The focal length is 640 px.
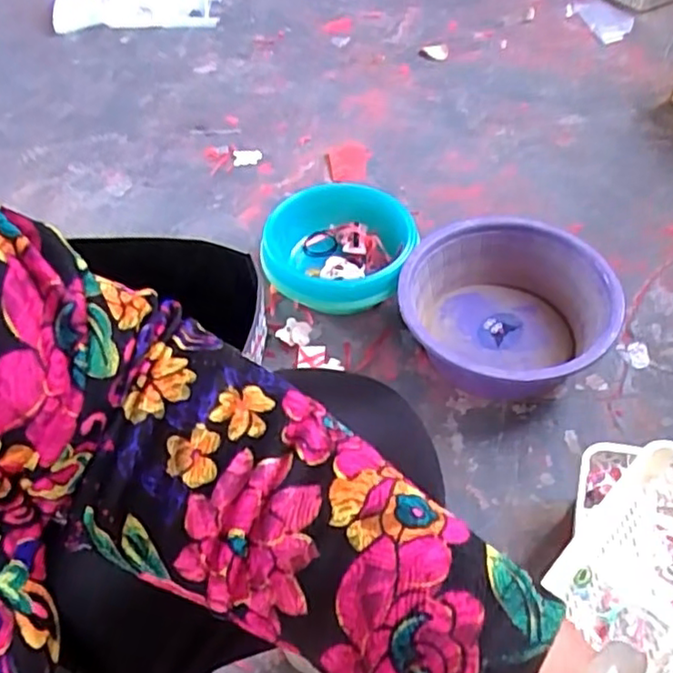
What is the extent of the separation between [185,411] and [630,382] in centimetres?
78.2

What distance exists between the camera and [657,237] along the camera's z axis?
42.19 inches

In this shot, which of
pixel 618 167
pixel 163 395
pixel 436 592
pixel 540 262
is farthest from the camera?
pixel 618 167

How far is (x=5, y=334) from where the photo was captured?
220 millimetres

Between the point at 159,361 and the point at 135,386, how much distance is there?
14 mm

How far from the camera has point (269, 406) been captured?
25.6 centimetres

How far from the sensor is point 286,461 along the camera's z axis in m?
0.239

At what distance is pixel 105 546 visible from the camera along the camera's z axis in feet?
0.888

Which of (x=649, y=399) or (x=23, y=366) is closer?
(x=23, y=366)

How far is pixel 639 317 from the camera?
3.181 feet

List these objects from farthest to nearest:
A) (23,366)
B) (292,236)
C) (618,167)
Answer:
(618,167) → (292,236) → (23,366)

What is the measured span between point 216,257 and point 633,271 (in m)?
0.628

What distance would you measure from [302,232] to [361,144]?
30.7 cm

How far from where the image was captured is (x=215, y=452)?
0.246 meters

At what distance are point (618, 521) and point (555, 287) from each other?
1.318ft

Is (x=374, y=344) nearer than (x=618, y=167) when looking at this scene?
Yes

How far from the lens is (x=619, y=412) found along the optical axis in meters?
0.861

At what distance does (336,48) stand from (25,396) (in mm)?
1618

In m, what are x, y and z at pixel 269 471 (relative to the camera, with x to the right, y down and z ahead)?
(-0.025, 0.050, 0.237)

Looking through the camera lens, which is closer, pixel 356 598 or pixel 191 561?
pixel 356 598

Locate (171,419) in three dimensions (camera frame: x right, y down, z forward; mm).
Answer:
(-65, 33, 254)

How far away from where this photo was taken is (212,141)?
1.431 m

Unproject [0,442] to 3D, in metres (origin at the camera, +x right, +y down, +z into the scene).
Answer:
(-0.117, 0.037, 0.225)
